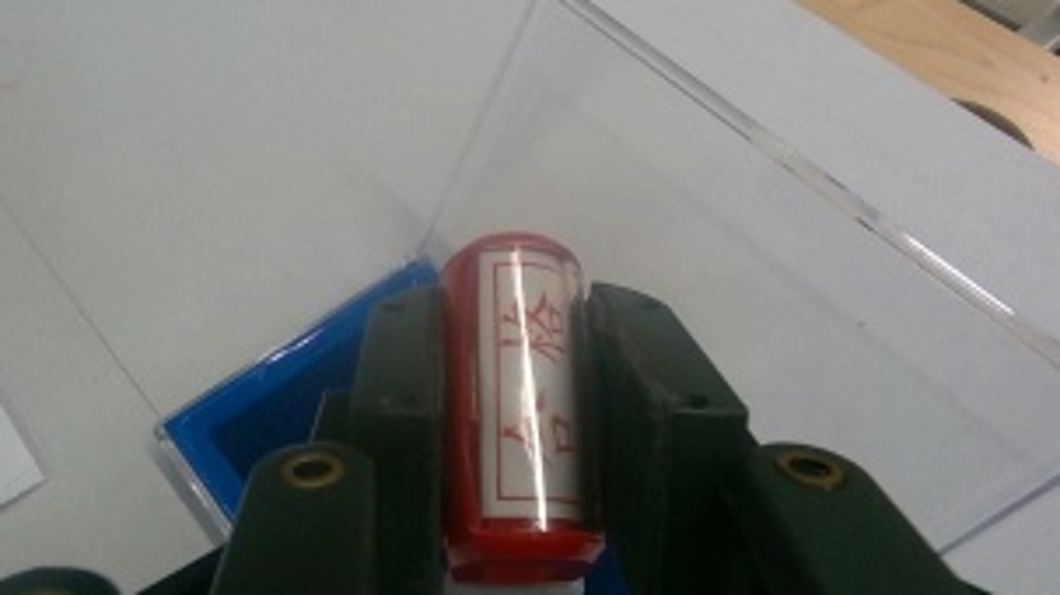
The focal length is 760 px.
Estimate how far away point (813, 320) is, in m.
0.176
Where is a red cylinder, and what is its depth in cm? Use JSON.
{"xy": [523, 544], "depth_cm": 8.4}
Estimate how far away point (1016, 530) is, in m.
0.201
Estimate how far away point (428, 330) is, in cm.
9.5
